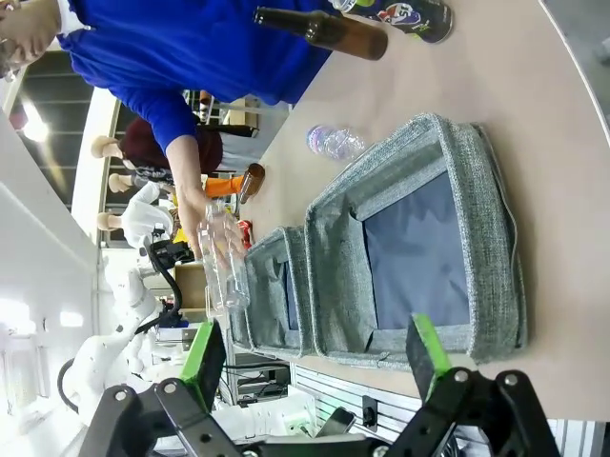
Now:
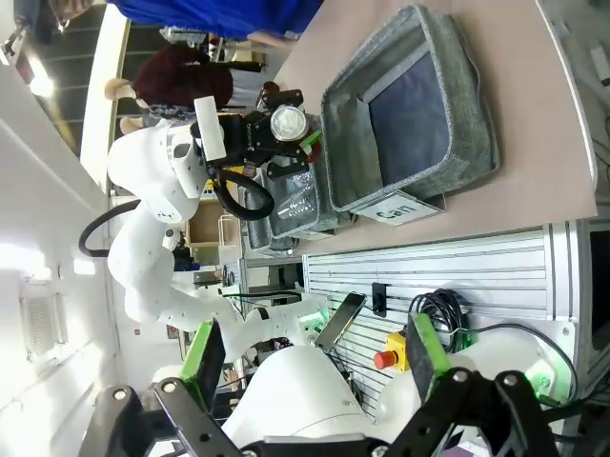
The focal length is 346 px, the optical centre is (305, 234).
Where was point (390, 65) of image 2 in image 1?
[391, 180]
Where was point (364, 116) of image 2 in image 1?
[357, 236]
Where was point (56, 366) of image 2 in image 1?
[38, 419]
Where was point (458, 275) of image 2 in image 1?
hidden
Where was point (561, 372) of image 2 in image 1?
out of view
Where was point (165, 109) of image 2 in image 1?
[152, 171]
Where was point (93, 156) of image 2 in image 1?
[84, 206]
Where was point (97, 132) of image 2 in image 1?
[89, 182]
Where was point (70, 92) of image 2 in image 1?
[64, 137]
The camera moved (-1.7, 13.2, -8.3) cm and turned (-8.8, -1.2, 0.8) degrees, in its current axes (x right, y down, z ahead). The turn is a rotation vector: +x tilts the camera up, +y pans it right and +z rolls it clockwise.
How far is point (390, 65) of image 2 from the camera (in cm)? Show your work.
In image 1: (391, 180)
Lens distortion: too large to triangulate
Depth ≈ 47.6 cm
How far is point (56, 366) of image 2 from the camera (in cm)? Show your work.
In image 1: (38, 419)
Lens distortion: too large to triangulate
Depth ≈ 247.8 cm
